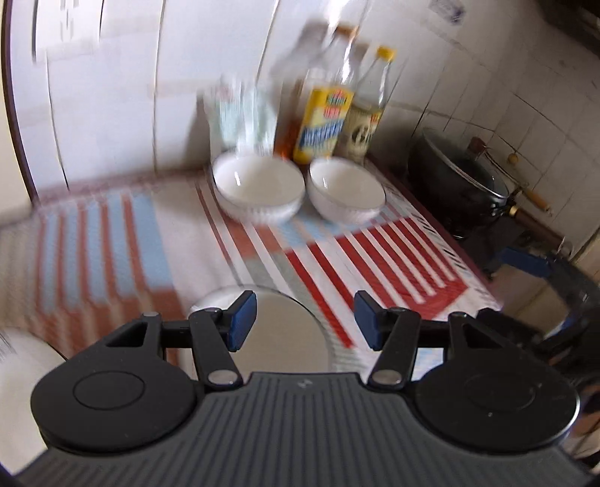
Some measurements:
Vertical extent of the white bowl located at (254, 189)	0.059 m
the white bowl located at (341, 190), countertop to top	0.059 m
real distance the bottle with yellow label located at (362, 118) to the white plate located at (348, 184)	0.123 m
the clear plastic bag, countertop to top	0.129 m
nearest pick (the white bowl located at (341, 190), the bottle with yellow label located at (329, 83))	the bottle with yellow label
